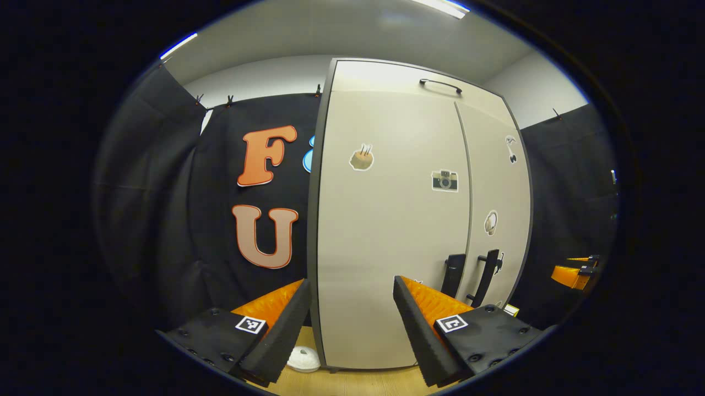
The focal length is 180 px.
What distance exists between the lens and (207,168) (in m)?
0.67

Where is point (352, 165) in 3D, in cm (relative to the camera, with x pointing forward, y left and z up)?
(31.7, -0.1, 7.5)

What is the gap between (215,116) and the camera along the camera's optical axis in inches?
29.27

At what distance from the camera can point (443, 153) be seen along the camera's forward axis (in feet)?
1.07

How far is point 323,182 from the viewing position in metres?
0.31

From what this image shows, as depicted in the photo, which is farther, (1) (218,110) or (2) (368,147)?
(1) (218,110)

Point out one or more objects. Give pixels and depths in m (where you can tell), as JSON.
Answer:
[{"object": "wooden floor", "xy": [352, 379]}, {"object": "pale shoe cabinet", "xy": [385, 308], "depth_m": 0.300}]

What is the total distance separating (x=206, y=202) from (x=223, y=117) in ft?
1.98

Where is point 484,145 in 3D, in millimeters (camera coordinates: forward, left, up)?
(335, -341, 162)

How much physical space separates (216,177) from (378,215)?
832 mm

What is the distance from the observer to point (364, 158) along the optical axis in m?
0.32

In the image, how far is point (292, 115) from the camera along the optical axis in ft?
2.55

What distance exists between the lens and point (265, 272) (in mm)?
690

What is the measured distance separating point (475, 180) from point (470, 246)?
0.555 ft

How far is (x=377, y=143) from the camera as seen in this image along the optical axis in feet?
1.06

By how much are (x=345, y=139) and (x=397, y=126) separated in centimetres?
11.6

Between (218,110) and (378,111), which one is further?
(218,110)

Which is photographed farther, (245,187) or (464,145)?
(245,187)
